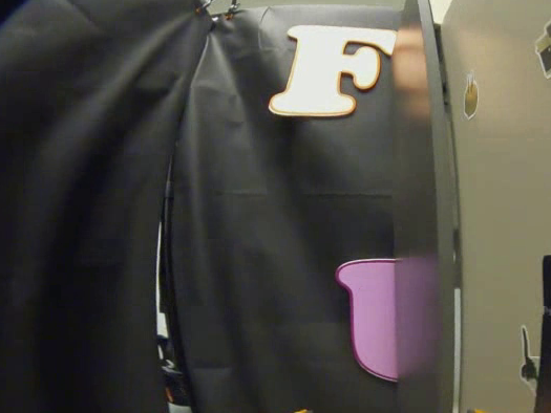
<question>Figure out whether the surface at (483, 43) or the surface at (265, 386) is nearer the camera.</question>
<answer>The surface at (483, 43)</answer>
<question>Figure out whether the surface at (430, 25) or the surface at (327, 107) is nearer the camera.</question>
<answer>The surface at (430, 25)</answer>
<question>Figure out whether the surface at (145, 372) or the surface at (325, 31) is nearer the camera.</question>
<answer>The surface at (145, 372)</answer>
<question>the surface at (334, 368) further than 30 cm from cam</question>
<answer>Yep</answer>
